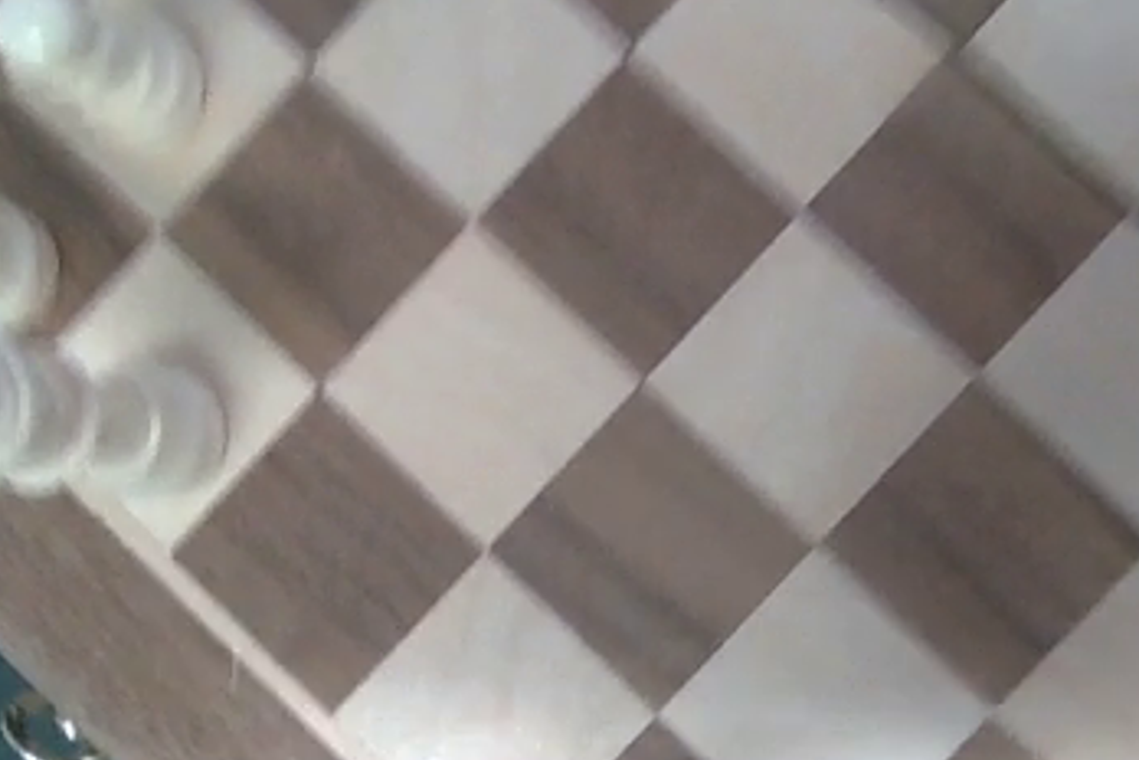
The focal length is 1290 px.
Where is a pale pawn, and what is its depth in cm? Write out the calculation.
Pixel: (122, 70)
Edge pixels: (69, 111), (118, 14)
Apparent size = sqrt((118 - 69)**2 + (111 - 14)**2) = 109 px
Physical size ~ 1.5 cm
Depth = focal length * physical size / apparent size = 1290 * 1.5 / 109 = 17.8 cm
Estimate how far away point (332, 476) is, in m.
0.169
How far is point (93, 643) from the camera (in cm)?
17.0
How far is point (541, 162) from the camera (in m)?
0.168
